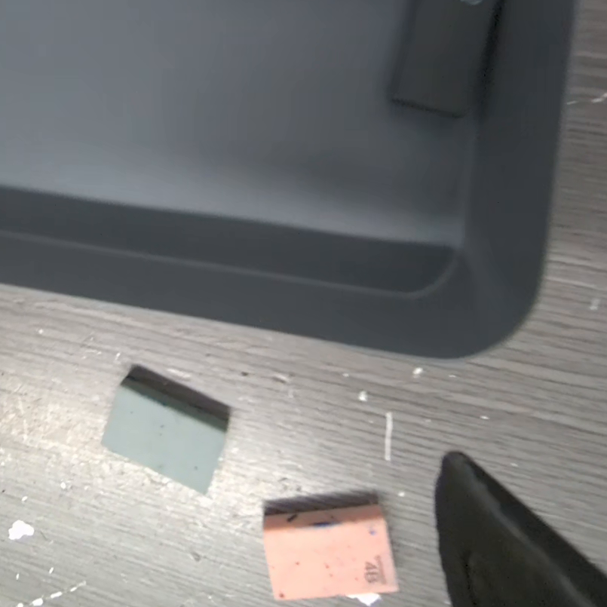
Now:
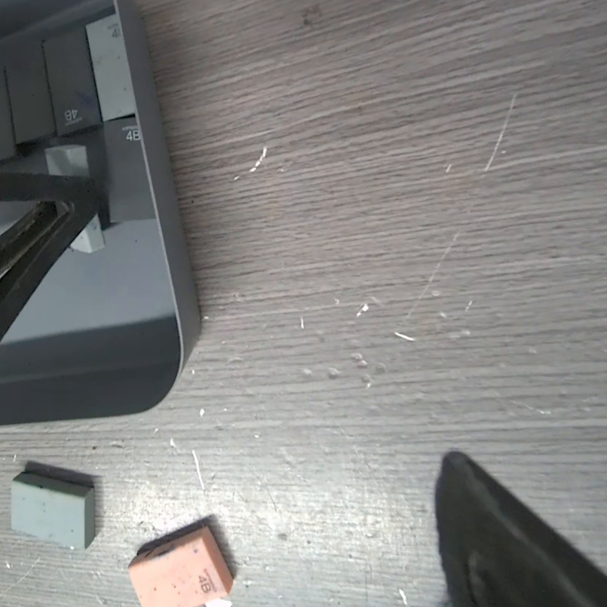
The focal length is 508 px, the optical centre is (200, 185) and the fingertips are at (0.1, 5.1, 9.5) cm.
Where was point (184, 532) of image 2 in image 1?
[346, 504]
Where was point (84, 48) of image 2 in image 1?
out of view
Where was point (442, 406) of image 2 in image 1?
out of view
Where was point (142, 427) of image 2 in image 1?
[326, 367]
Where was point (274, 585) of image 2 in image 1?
[444, 588]
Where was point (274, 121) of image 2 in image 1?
out of view
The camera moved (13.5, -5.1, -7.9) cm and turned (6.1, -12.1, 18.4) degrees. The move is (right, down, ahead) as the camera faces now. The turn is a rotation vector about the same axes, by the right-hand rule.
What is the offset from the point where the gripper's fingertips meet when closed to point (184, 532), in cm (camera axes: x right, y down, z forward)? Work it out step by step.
Same point in image 1: (346, 504)
Lens distortion: small
With the camera's turn undone = (346, 504) rotated by (-6.1, 12.1, -18.4) degrees = (614, 533)
Disparity in x = 614 - 184 = 430 px
Pixels from centre = 614 - 200 = 414 px
Depth = (focal length · move right - pixels from centre · move ahead) / disparity = (508 · 13.5 - 414 · (-7.9)) / 430 = (6858 - (-3270.6)) / 430 = 10128.6 / 430 = 23.6 cm
Right of the camera ≈ -0.7 cm
Down from the camera ≈ 15.1 cm
Offset = (right, down, depth) - fingertips = (-0.7, 15.1, 23.6) - (0.1, 5.1, 9.5) = (-0.8, 10.0, 14.1) cm
Is that point where the fingertips would close? no
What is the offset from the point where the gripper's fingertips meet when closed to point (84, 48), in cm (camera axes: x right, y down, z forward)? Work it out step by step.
Same point in image 1: out of view, so can't triangulate
Depth by eye ≈ 24.6 cm
Right of the camera ≈ -5.6 cm
Down from the camera ≈ -6.2 cm
Offset = (right, down, depth) - fingertips = (-5.6, -6.2, 24.6) - (0.1, 5.1, 9.5) = (-5.7, -11.3, 15.1) cm
Is that point where the fingertips would close? no
